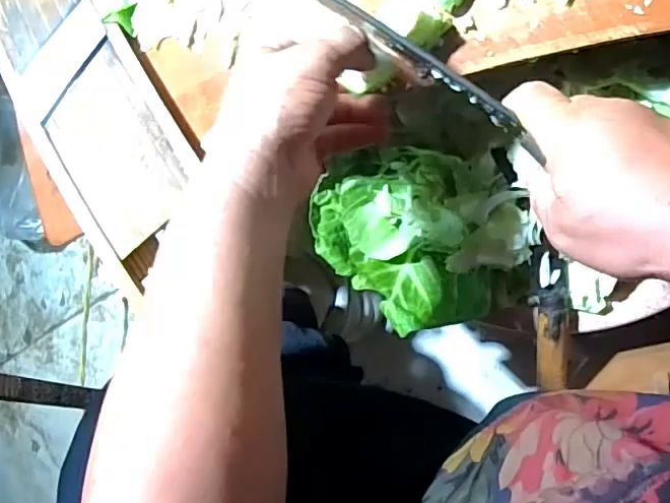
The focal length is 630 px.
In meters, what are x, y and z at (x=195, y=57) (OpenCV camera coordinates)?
(-0.114, -0.143, 0.449)

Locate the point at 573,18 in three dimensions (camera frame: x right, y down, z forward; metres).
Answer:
(0.132, -0.148, 0.348)

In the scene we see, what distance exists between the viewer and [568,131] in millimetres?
260

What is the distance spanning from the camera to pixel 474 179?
465 mm

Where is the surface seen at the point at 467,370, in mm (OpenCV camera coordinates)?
(150, 135, 688)

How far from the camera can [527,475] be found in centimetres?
24.5

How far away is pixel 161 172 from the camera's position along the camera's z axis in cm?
44.7

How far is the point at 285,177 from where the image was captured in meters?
0.306

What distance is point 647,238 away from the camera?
0.235 metres

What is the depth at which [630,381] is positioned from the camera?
18.10 inches

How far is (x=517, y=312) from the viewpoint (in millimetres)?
496

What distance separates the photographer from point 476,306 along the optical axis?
0.474 m
